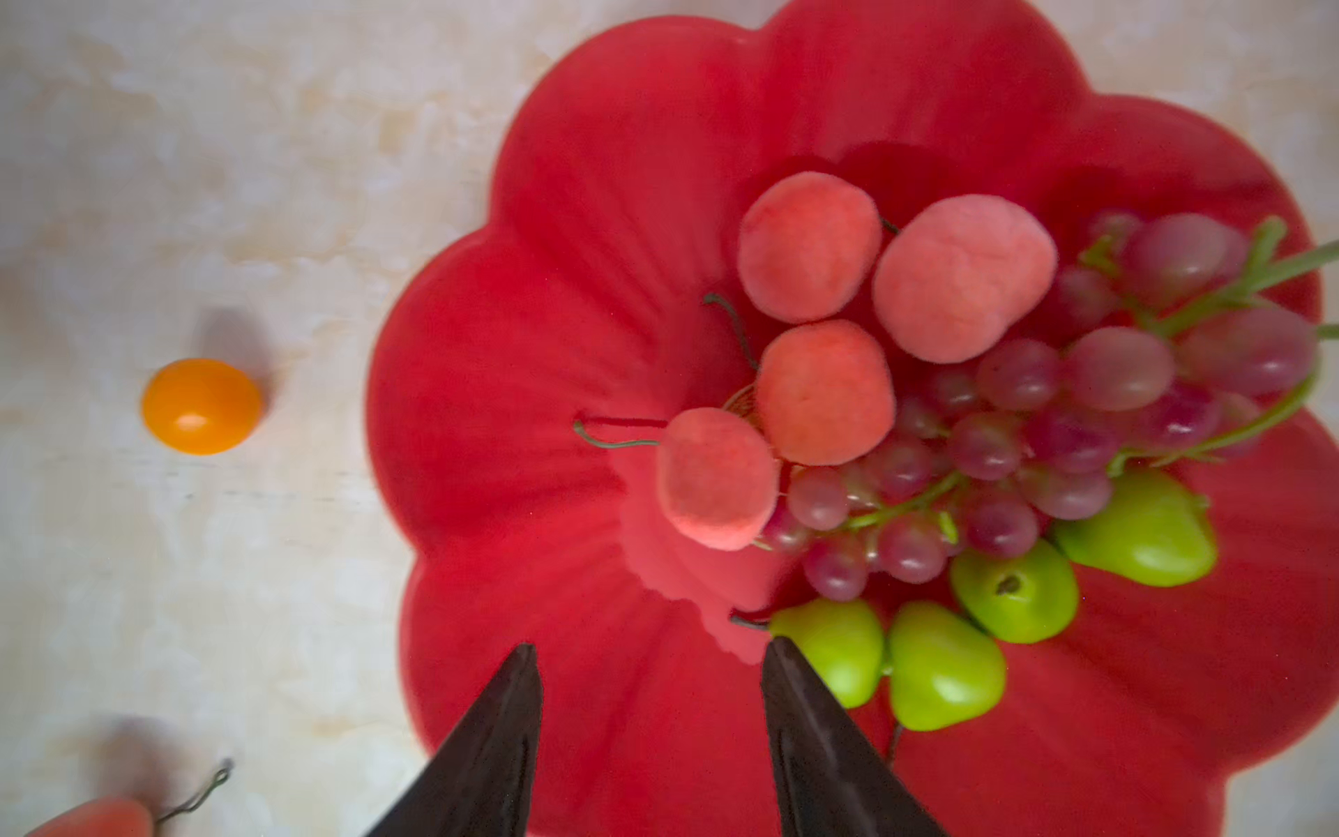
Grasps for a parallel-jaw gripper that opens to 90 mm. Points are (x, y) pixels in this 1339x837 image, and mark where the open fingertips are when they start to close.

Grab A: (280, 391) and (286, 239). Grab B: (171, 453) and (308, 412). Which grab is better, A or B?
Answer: B

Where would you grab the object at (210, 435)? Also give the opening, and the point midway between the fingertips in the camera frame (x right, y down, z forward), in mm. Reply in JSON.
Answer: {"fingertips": [[232, 482], [235, 331]], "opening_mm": 55, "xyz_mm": [-162, 3, 182]}

